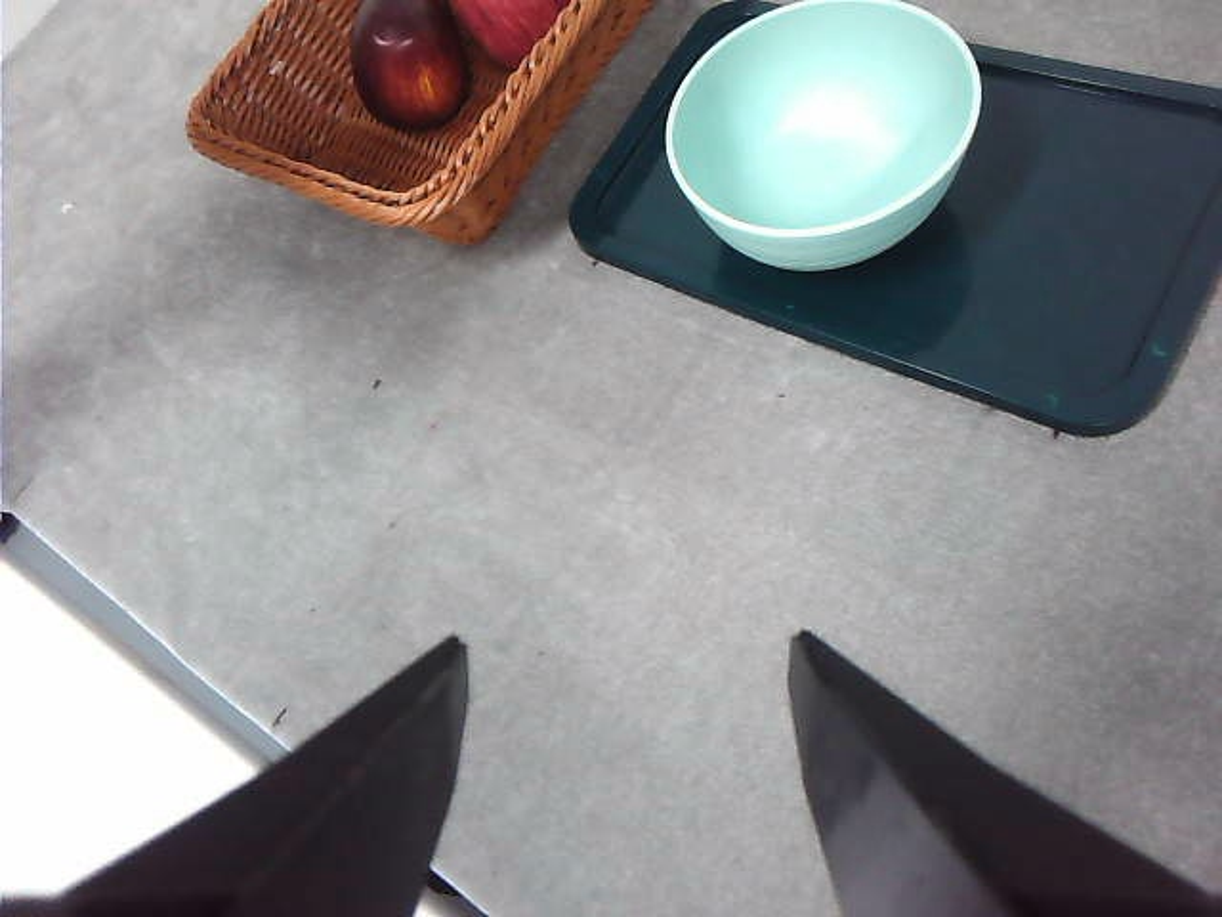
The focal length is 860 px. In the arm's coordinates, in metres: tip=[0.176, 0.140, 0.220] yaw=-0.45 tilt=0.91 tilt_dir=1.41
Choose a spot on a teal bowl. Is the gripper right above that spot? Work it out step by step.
Teal bowl: pixel (821, 128)
Where the gripper would land: (823, 812)
Gap right in the picture ≈ 0.030 m
Gap up in the picture ≈ 0.283 m
Picture right, in the arm's axes = (cos(yaw), sin(yaw)) = (cos(-0.45), sin(-0.45)) = (0.900, -0.435)
Picture up, in the arm's axes = (-sin(yaw), cos(yaw)) = (0.435, 0.900)
Move = gap right × picture right + gap up × picture up = 0.030 × (0.900, -0.435) + 0.283 × (0.435, 0.900) = (0.150, 0.242) m
New position = tip + move = (0.176, 0.140) + (0.150, 0.242) = (0.326, 0.382) m
Length of the move = √(0.150² + 0.242²) = 0.285 m
Lined up (within 0.02 m)? 0.285 ≥ 0.02, so no
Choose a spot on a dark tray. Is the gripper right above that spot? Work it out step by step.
Dark tray: pixel (1045, 297)
Where the gripper would land: (823, 812)
Gap right in the picture ≈ 0.104 m
Gap up in the picture ≈ 0.184 m
Picture right, in the arm's axes = (cos(yaw), sin(yaw)) = (cos(-0.45), sin(-0.45)) = (0.900, -0.435)
Picture up, in the arm's axes = (-sin(yaw), cos(yaw)) = (0.435, 0.900)
Move = gap right × picture right + gap up × picture up = 0.104 × (0.900, -0.435) + 0.184 × (0.435, 0.900) = (0.174, 0.120) m
New position = tip + move = (0.176, 0.140) + (0.174, 0.120) = (0.350, 0.260) m
Length of the move = √(0.174² + 0.120²) = 0.211 m
Lined up (within 0.02 m)? 0.211 ≥ 0.02, so no
